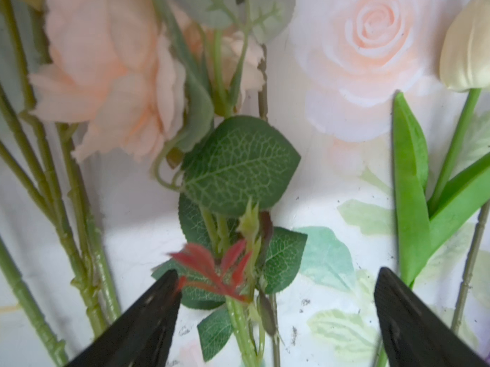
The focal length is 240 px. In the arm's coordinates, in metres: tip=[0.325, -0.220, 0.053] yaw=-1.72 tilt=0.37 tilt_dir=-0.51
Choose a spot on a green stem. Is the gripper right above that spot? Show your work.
Green stem: pixel (55, 345)
Where the gripper would land: (273, 247)
Offset right in the image ≈ -0.108 m
Offset up in the image ≈ -0.043 m
Image right, in the arm's axes = (cos(yaw), sin(yaw)) = (cos(-1.72), sin(-1.72)) = (-0.149, -0.989)
Image up, in the arm's axes = (-sin(yaw), cos(yaw)) = (0.989, -0.149)
Move = offset right × image right + offset up × image up = -0.108 × (-0.149, -0.989) + (-0.043) × (0.989, -0.149) = (-0.026, 0.113) m
Goal = tip + move = (0.325, -0.220) + (-0.026, 0.113) = (0.299, -0.107) m
Distance to move = √((-0.026)² + 0.113²) = 0.116 m
Lined up (within 0.02 m)? 0.116 ≥ 0.02, so no
